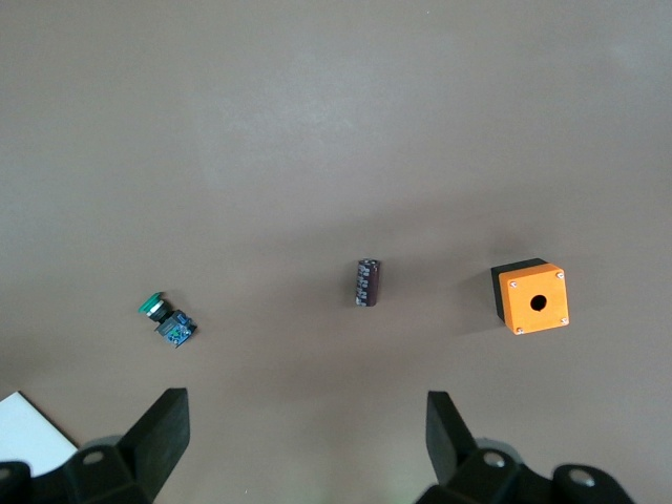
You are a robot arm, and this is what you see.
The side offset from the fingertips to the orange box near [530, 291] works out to 25.9 cm to the right.
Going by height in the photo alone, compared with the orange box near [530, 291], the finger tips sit lower.
